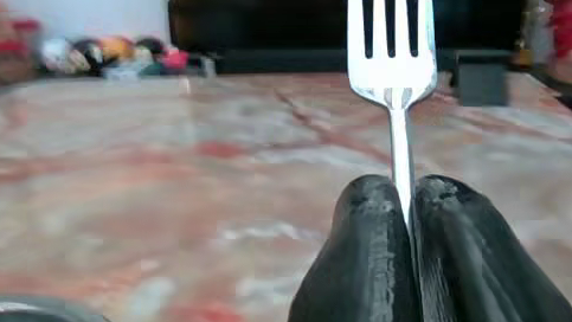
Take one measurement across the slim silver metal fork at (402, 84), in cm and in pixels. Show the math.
Real size ≈ 2.2 cm
Edge pixels: (352, 87), (435, 83)
Apparent size = sqrt((435 - 352)^2 + (87 - 83)^2) = 83 px
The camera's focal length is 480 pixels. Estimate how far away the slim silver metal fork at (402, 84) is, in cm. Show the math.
Depth = focal length * real size / apparent size = 480 * 2.2 / 83 = 12.7 cm
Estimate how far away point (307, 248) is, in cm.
31.6
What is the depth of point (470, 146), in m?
0.468
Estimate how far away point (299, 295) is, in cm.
7.2
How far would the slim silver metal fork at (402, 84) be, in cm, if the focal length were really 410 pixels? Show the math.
Depth = focal length * real size / apparent size = 410 * 2.2 / 83 = 10.9 cm
